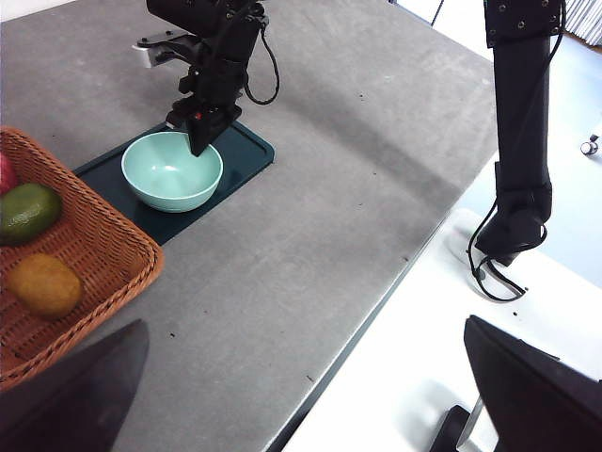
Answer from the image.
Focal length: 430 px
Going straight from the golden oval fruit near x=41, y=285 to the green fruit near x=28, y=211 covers 0.096 meters.
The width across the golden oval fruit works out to 0.068 meters.
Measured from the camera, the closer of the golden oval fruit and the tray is the golden oval fruit.
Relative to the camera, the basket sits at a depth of 0.496 meters.
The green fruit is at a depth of 0.466 meters.
